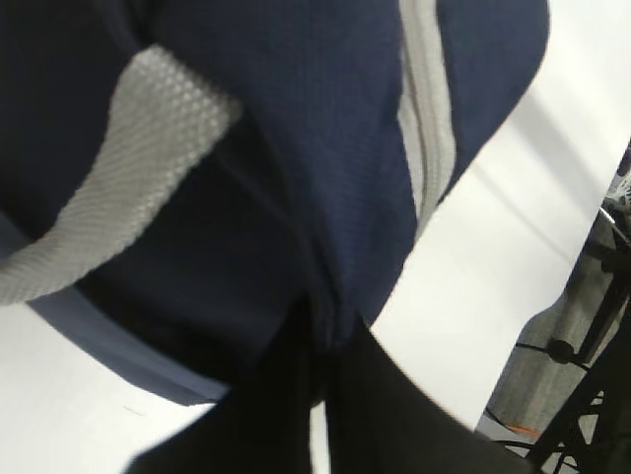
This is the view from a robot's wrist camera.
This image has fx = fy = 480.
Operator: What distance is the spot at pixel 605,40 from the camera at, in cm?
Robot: ~51.6 cm
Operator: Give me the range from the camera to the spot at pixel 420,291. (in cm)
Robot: ~37.5 cm
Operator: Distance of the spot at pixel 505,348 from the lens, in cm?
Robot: ~40.9 cm
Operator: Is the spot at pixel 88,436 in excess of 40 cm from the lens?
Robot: no
